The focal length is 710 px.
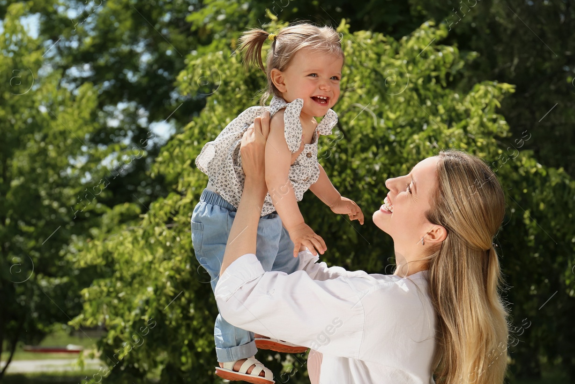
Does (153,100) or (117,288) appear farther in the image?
(153,100)

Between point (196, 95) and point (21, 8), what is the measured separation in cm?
346

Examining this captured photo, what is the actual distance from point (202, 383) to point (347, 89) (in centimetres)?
281

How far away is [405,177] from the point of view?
6.87ft

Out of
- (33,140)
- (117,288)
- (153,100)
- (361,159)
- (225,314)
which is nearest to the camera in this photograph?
(225,314)

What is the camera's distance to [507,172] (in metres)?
5.63

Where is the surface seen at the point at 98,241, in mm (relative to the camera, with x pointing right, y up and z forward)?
(-1928, -504, 7282)

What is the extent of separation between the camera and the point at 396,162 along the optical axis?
545cm

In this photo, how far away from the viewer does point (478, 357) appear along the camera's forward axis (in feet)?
6.26

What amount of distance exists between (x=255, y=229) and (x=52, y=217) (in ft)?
32.4

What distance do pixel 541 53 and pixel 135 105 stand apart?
27.2 ft

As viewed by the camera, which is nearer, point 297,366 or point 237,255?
point 237,255

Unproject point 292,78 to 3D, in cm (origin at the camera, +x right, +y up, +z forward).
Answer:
(2, 35, 220)

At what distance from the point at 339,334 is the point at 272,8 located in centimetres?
644

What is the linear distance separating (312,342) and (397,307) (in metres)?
0.24

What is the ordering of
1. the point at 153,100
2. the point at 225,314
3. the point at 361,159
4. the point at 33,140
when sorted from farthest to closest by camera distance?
1. the point at 153,100
2. the point at 33,140
3. the point at 361,159
4. the point at 225,314

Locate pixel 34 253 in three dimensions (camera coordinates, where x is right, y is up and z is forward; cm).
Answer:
(-386, -94, 1091)

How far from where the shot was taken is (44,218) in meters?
11.0

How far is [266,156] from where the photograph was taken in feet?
6.73

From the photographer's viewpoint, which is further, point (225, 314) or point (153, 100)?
point (153, 100)

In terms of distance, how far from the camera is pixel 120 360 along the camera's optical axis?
664 cm

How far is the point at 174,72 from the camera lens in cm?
1284

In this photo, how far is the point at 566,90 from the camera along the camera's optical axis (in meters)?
7.86
